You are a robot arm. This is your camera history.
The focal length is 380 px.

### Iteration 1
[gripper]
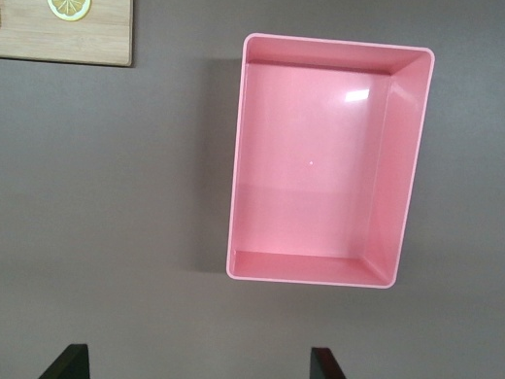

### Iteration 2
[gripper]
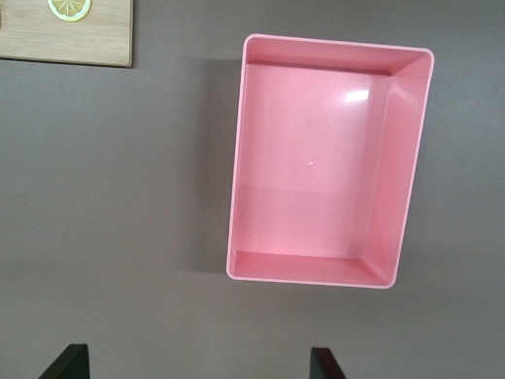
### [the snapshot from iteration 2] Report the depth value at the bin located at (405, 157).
Close to 19.7 inches.

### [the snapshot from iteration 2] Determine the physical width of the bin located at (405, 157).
That'd be about 10.0 inches.

